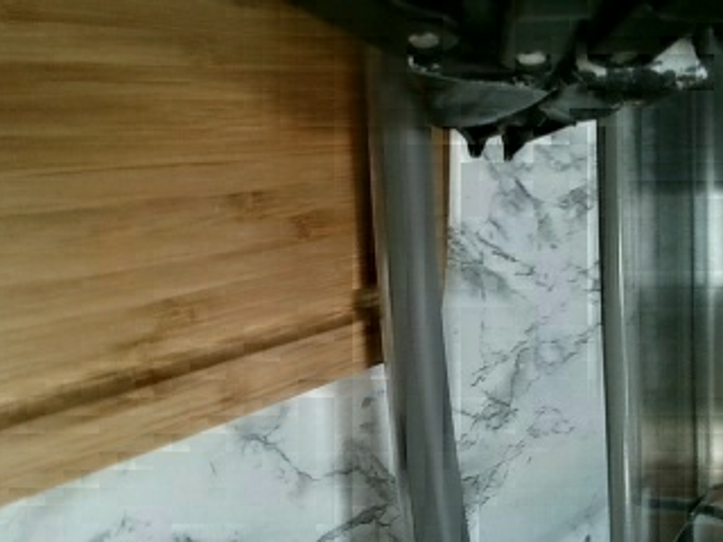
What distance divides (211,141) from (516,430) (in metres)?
0.182

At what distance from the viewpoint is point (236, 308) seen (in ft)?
0.560

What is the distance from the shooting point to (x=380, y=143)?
188 millimetres

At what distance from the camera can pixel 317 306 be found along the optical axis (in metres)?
0.188

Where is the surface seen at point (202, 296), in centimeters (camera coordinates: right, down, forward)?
(-3.7, 0.6, 16.4)

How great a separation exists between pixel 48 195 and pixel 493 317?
0.580 feet

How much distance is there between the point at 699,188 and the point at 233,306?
23.0cm

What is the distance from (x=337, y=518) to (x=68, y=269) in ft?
0.397

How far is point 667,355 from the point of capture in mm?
322

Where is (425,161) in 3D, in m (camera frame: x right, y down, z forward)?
(0.017, -0.030, 0.188)

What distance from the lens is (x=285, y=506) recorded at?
8.13 inches

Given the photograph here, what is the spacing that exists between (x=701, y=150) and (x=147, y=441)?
26.0 centimetres

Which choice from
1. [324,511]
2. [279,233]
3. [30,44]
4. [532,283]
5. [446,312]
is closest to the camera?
[30,44]

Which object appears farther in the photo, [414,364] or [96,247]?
[414,364]

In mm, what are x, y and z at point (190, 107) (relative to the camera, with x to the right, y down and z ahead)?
(-39, -38, 161)

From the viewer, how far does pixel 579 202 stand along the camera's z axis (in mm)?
310

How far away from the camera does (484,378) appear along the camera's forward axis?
26.9cm

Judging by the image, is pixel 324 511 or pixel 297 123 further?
pixel 324 511

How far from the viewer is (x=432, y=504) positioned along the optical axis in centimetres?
19.4

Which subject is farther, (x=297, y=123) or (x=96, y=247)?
(x=297, y=123)

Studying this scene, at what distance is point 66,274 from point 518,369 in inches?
7.52

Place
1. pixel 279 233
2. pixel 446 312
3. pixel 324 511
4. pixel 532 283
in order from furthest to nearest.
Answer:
pixel 532 283 > pixel 446 312 > pixel 324 511 > pixel 279 233

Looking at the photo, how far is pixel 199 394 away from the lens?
0.540ft
